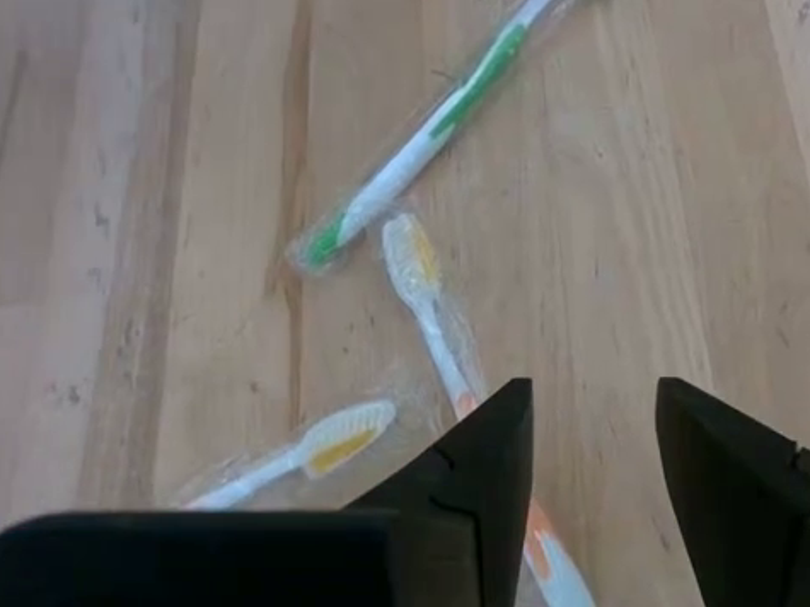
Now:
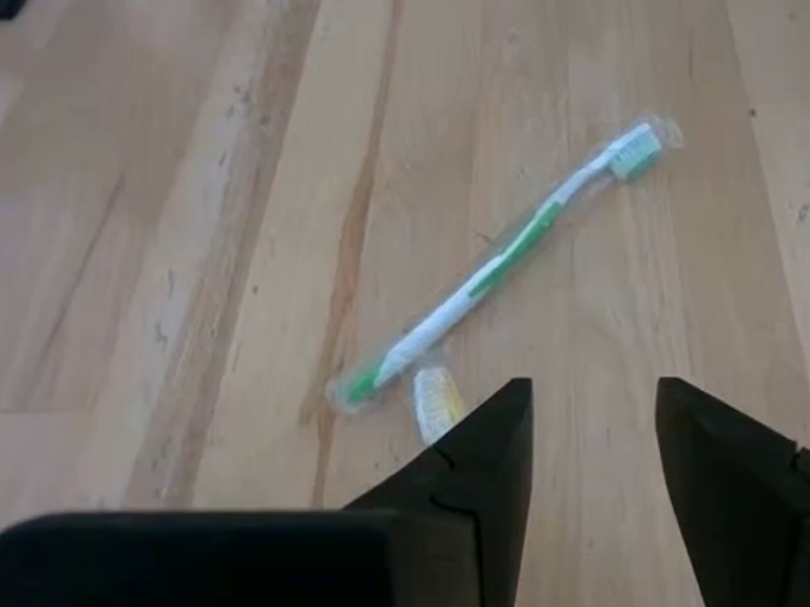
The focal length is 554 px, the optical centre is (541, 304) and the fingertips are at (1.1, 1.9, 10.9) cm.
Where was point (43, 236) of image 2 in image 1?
out of view
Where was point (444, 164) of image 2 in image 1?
out of view
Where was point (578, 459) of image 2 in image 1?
[566, 301]
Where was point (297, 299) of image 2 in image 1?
[244, 163]
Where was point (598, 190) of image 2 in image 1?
[566, 6]
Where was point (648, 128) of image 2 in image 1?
out of view
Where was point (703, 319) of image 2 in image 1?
[693, 142]
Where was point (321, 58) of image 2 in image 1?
out of view
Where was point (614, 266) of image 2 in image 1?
[591, 91]
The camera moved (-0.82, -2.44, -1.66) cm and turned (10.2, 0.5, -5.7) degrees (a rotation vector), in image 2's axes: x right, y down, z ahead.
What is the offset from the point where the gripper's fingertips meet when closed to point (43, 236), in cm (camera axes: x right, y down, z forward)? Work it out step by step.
Same point in image 1: out of view, so can't triangulate
Depth by eye ~ 24.0 cm
Right of the camera ~ -21.9 cm
Down from the camera ~ -3.0 cm
From the fingertips = (right, down, depth) - fingertips = (-21.9, -3.0, 24.0) - (1.1, 1.9, 10.9) = (-23.0, -4.9, 13.1) cm
Between the fingers? no
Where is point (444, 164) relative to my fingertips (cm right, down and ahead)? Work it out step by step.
Same point in image 1: out of view, so can't triangulate
Depth by eye ~ 26.2 cm
Right of the camera = (x - centre x) * depth / focal length = (444 - 541) * 26.2 / 554 = -4.6 cm
Down from the camera = (y - centre y) * depth / focal length = (164 - 304) * 26.2 / 554 = -6.6 cm
From the fingertips = (right, down, depth) - fingertips = (-4.6, -6.6, 26.2) - (1.1, 1.9, 10.9) = (-5.7, -8.5, 15.3) cm
Between the fingers? no
